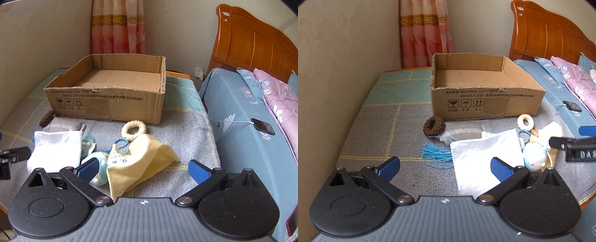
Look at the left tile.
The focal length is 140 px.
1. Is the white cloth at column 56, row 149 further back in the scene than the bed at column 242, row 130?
No
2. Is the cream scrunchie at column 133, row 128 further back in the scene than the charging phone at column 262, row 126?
No
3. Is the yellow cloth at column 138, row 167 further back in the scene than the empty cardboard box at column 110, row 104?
No
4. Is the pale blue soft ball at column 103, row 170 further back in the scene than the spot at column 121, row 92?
No
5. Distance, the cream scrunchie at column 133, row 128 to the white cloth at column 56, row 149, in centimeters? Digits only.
15.1
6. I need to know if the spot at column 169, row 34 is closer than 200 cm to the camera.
Yes
